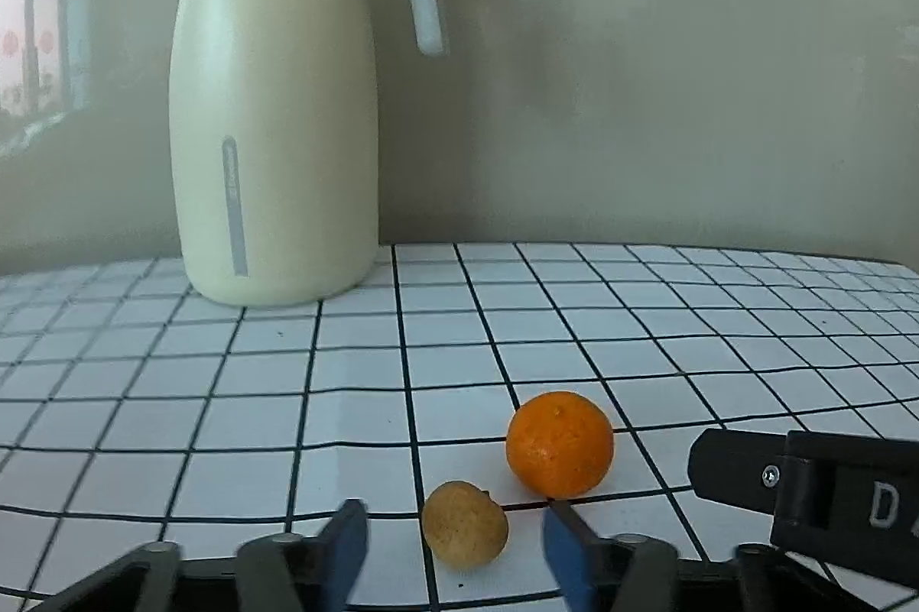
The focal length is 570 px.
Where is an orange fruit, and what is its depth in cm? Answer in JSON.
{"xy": [561, 442], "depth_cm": 19.1}
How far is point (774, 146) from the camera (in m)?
0.454
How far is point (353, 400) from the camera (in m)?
0.255
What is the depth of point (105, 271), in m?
0.385
